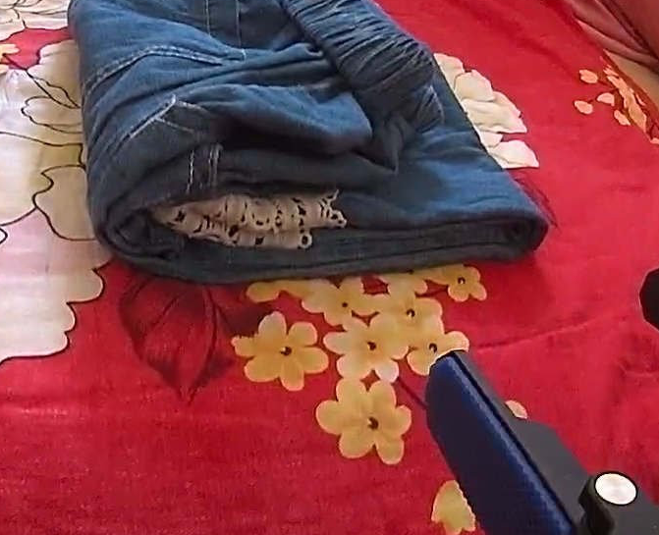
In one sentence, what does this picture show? A folded denim garment rests on a red floral cloth, with part of a blue and black gripper in the foreground.
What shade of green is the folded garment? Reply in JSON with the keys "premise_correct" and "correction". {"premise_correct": false, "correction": "The folded garment is blue, not green."}
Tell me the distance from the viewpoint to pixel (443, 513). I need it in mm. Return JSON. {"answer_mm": 165}
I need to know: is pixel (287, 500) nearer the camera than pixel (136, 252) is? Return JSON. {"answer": true}
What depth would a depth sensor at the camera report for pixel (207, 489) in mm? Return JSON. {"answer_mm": 144}
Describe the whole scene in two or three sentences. A folded blue denim garment with a bit of cream lace showing lies on a red cloth printed with yellow and large white flowers. At the lower right, a blue and black gripper finger reaches into view, with a round silver-colored fastener on it. Part of another dark object shows at the right edge.
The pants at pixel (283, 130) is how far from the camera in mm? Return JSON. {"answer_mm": 181}
